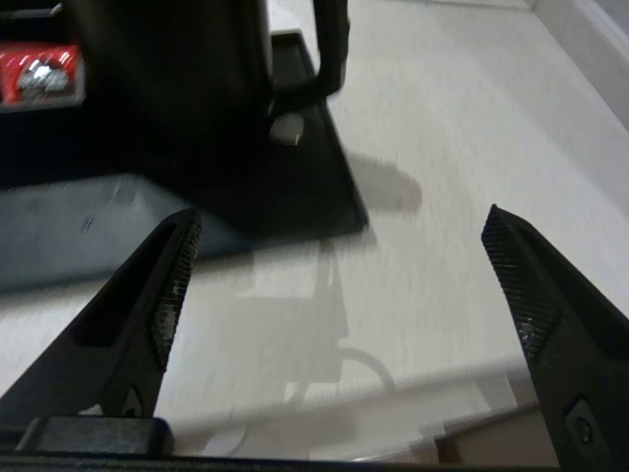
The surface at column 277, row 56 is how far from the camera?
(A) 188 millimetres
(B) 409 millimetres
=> (B) 409 millimetres
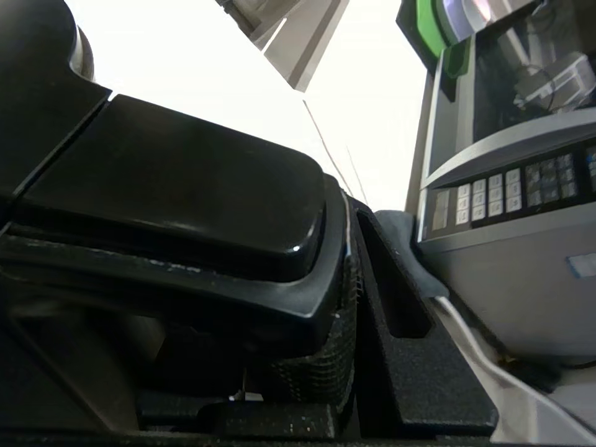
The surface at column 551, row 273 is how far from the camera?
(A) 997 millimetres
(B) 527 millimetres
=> (B) 527 millimetres
